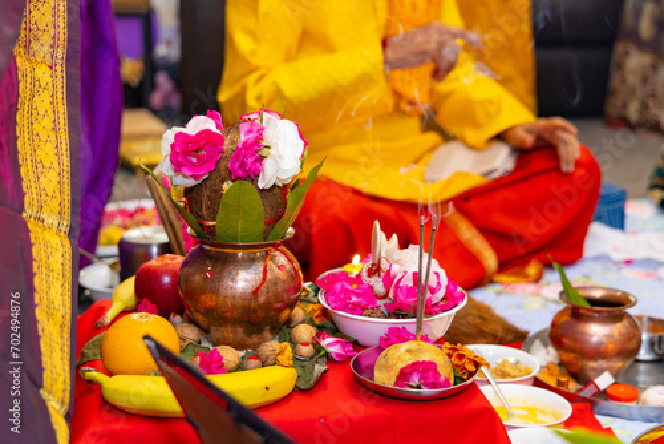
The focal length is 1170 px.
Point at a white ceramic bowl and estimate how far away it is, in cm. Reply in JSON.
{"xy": [381, 326], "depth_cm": 120.7}
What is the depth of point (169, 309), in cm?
129.0
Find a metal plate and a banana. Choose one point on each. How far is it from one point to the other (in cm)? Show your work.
Metal plate: pixel (405, 394), depth ≈ 110.6 cm
Banana: pixel (169, 406), depth ≈ 108.1 cm
Difference across the image ≈ 22.0 cm
Depth difference = 110.6 - 108.1 = 2.5 cm
Total distance = √(difference across the image² + depth difference²) = √(22.0² + 2.5²) = 22.1 cm
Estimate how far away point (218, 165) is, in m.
1.169
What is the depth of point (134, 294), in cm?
131.8
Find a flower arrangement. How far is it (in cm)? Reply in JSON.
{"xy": [237, 176], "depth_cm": 116.0}
